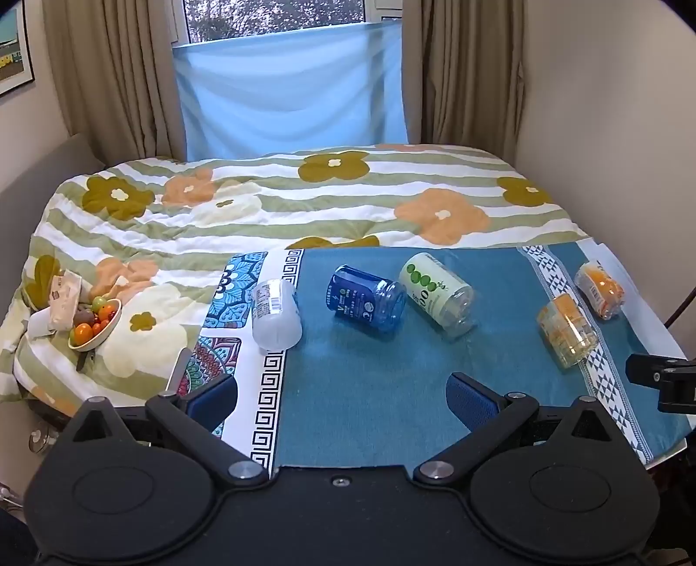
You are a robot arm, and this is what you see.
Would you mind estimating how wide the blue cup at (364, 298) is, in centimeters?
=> Approx. 6.4 cm
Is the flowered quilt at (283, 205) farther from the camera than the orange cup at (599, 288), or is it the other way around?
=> The flowered quilt
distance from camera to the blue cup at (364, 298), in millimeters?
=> Approx. 387 mm
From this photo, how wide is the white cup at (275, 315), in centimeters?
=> Approx. 5.7 cm
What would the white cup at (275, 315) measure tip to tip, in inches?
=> Approx. 3.7 in
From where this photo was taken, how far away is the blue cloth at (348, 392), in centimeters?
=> Approx. 36.3 cm
